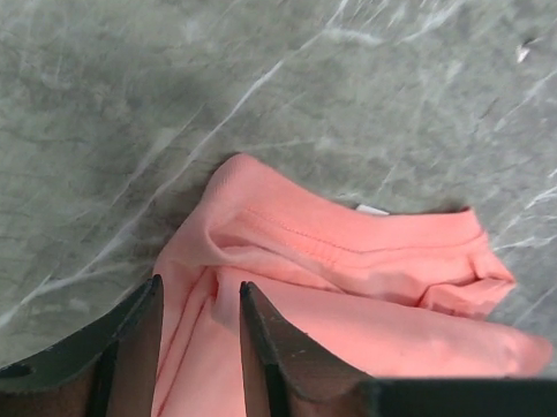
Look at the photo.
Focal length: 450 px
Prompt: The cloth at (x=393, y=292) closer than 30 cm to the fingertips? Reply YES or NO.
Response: YES

